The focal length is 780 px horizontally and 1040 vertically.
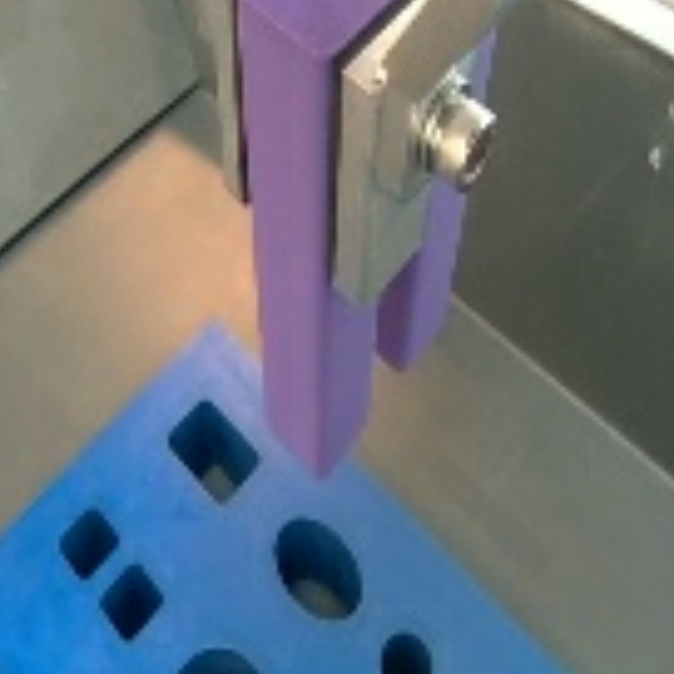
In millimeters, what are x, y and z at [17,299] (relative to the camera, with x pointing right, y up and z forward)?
(-207, 18, 486)

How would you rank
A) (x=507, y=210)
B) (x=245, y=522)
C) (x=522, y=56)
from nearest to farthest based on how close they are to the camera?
(x=245, y=522) < (x=522, y=56) < (x=507, y=210)

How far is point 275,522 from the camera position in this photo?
36.1 cm

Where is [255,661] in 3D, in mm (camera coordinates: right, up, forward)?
(-35, -105, 329)

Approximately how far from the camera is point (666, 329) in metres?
0.399

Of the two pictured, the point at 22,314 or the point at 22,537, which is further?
the point at 22,314

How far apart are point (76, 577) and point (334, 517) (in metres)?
0.121

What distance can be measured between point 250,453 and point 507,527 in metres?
0.142

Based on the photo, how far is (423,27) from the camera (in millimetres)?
108

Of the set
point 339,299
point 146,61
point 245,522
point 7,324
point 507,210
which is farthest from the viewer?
point 146,61

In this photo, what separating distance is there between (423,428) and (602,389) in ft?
0.329

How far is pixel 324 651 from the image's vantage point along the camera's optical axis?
1.091 feet

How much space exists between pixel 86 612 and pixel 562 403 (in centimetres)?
27.7

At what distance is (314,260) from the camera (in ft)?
0.473

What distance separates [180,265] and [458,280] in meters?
0.178

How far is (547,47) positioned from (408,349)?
0.224 meters

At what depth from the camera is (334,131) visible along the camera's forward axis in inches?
4.96

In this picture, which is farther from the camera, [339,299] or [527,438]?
[527,438]

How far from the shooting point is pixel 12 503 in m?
0.417

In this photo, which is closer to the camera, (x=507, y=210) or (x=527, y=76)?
(x=527, y=76)

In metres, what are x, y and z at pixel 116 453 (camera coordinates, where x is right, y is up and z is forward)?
(-0.110, -0.043, 0.377)

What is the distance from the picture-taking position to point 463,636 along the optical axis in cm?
33.7

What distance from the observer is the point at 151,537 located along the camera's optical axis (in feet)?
1.167
